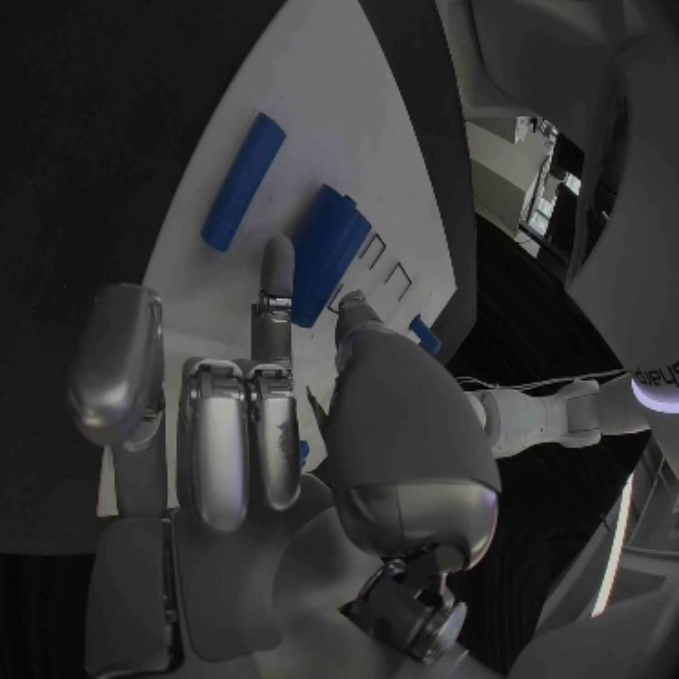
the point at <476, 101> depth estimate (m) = 0.26
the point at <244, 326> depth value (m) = 0.15
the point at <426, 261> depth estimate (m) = 0.26
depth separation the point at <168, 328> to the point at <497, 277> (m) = 1.17
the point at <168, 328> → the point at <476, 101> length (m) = 0.42
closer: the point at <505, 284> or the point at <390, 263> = point at <390, 263>
